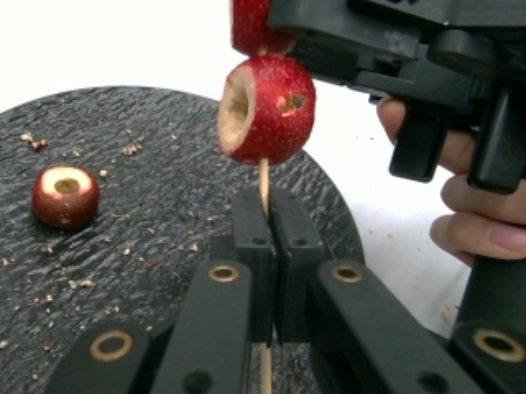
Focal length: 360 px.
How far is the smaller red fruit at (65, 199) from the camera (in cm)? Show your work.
Real size ≈ 3.0 cm
Endpoints: (65, 166), (65, 229)
Size in the image = 229 - 166 = 63 px
Depth = focal length * real size / size in the image = 360 * 3.0 / 63 = 17.1 cm
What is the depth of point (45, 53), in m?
0.28
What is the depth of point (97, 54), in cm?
29.6
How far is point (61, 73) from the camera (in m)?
0.27
